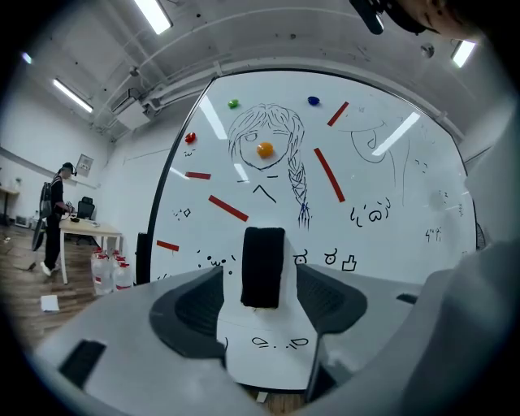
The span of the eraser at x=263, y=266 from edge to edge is 51 mm.
